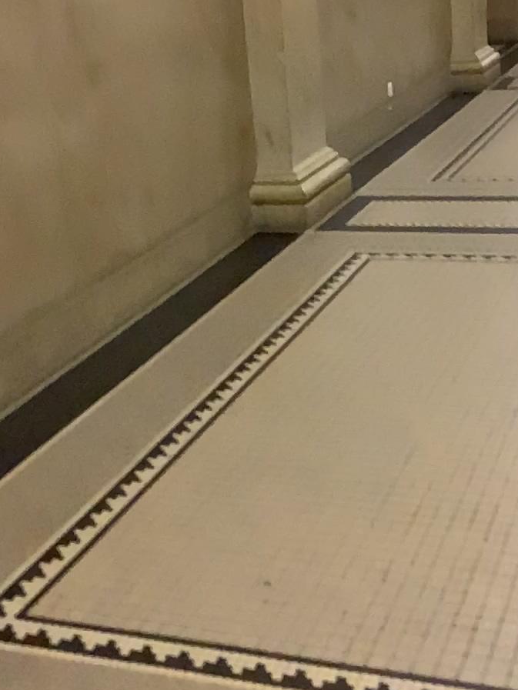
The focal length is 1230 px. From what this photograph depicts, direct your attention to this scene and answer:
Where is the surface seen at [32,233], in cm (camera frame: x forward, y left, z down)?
(387, 72, -35)

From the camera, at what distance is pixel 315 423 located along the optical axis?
3.48m

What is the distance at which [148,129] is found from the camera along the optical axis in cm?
458

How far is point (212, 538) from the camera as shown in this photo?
289cm

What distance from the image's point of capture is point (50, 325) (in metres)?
4.01

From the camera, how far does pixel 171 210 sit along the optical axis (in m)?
4.81

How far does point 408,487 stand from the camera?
307 centimetres

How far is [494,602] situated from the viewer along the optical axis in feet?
8.36

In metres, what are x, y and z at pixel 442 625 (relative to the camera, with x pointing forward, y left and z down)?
(2.48, -0.36, 0.55)

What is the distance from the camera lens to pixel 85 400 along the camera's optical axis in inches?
151

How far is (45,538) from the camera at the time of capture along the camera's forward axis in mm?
2963
